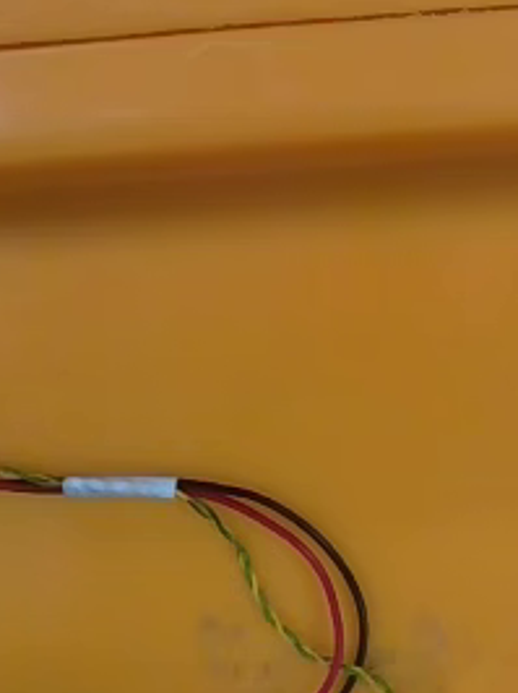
(1) Is point <121, 678> less than 100 mm away from where the picture was taken? Reply YES or NO.
Solution: NO.
(2) Tell me how far into the scene point <488, 191> sits, measured from the camera. (in millimetres)
Solution: ~208 mm.
(3) Tell me how far into the scene point <337, 553> sits, measured from the camera. (in millimetres)
Solution: ~224 mm.
